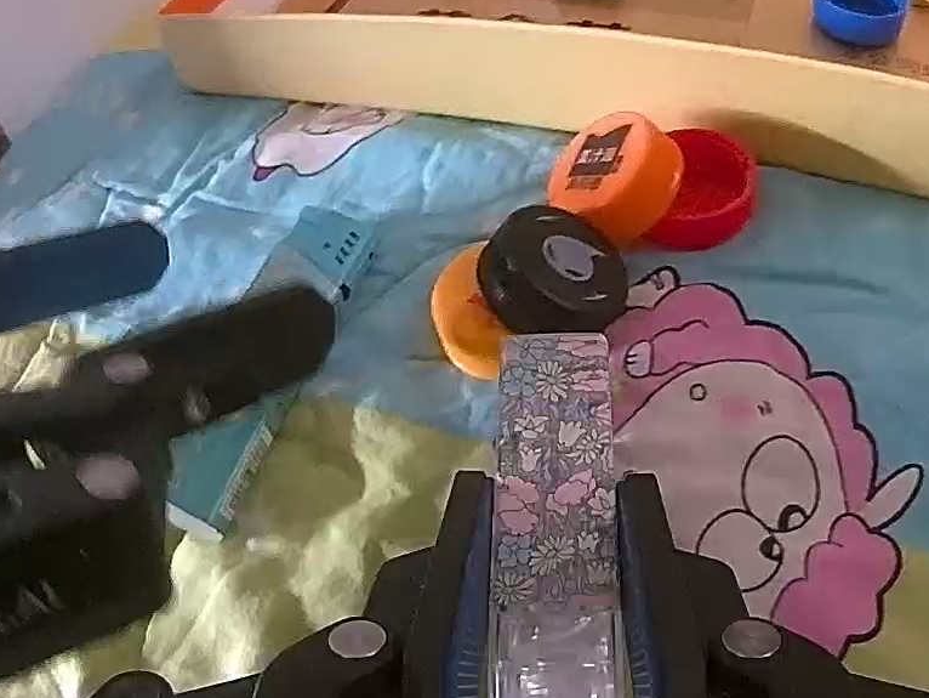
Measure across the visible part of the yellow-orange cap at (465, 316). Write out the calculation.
True span ≈ 2.6 cm
Opposite edges: (450, 261), (484, 380)
Span in the image = √((484 − 450)² + (380 − 261)²) = 124 px
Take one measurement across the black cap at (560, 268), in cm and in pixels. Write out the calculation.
True span ≈ 3.0 cm
Opposite edges: (475, 271), (624, 267)
Span in the image = √((624 − 475)² + (271 − 267)²) = 149 px
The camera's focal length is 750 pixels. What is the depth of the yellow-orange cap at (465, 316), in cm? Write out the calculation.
Depth = focal length × true span / span in the image = 750 × 2.6 / 124 = 15.7 cm
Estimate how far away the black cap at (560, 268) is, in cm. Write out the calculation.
Depth = focal length × true span / span in the image = 750 × 3.0 / 149 = 15.1 cm
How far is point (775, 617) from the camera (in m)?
0.12
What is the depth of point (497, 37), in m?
0.18
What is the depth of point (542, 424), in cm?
12.1
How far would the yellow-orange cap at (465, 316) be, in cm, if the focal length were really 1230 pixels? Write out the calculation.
Depth = focal length × true span / span in the image = 1230 × 2.6 / 124 = 25.8 cm
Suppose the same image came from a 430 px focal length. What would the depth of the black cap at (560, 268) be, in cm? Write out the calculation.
Depth = focal length × true span / span in the image = 430 × 3.0 / 149 = 8.7 cm
